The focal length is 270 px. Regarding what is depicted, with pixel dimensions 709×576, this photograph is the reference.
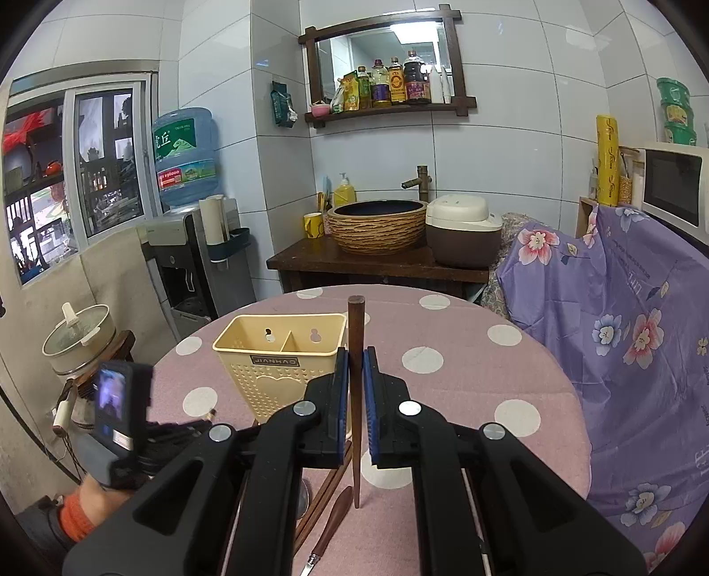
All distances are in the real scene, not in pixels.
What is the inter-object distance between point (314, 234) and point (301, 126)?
1.759 feet

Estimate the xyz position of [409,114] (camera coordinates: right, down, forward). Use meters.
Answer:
(0.239, -0.757, 1.007)

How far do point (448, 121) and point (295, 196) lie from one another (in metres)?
0.756

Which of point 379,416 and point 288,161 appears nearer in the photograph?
point 379,416

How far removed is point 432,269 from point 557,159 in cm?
81.5

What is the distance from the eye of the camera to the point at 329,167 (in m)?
1.243

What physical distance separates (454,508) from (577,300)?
837mm

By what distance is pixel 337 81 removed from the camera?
104.4 centimetres

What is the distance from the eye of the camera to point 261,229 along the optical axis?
1.045 metres

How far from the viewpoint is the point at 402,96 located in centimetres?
90.7

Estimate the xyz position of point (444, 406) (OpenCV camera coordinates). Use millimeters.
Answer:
(128, 168, 348)

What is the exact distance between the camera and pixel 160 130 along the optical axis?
70.1 cm

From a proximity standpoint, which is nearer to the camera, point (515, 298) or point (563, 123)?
point (515, 298)

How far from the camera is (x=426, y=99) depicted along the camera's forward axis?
2.833ft

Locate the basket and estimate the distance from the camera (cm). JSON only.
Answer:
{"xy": [283, 354], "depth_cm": 25.3}

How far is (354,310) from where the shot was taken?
0.377 feet

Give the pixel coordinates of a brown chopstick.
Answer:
(355, 336)

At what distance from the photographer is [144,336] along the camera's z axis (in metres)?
0.940

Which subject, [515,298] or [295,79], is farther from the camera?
[295,79]
